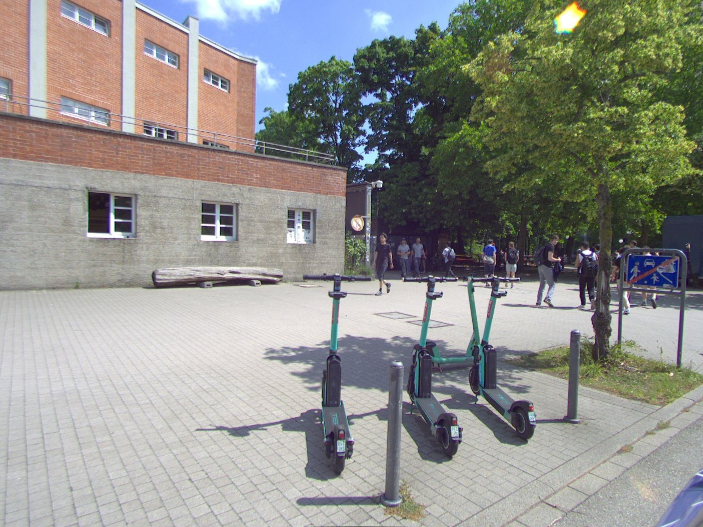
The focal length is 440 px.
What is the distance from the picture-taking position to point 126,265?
12151mm

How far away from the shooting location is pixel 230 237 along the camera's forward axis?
14.1 metres

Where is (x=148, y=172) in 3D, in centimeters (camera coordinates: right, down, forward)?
(-572, -246, 1237)

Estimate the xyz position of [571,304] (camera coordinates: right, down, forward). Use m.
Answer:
(6.27, 1.11, 12.32)

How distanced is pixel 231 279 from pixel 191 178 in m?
3.16

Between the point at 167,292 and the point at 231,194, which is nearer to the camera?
the point at 167,292

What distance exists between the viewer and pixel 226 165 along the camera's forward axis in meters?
13.7

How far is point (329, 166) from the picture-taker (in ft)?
52.5

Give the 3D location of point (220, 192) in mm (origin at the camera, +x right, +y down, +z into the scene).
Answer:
(-4089, -2138, 13636)

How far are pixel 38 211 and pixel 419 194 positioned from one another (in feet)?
62.3

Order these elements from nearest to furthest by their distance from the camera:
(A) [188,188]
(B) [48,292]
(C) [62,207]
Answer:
(B) [48,292] → (C) [62,207] → (A) [188,188]

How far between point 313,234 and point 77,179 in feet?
24.2

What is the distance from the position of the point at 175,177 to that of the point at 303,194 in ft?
14.1

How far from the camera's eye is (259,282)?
45.2ft

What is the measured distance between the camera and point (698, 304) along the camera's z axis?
13334mm

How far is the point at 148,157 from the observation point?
12.4m

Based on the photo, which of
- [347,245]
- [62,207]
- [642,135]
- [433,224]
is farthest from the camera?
[433,224]

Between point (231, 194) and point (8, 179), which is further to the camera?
point (231, 194)

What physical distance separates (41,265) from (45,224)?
0.99m

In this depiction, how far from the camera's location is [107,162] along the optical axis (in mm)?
11777

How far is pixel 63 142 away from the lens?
11.2m

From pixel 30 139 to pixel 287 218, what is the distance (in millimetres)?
7334
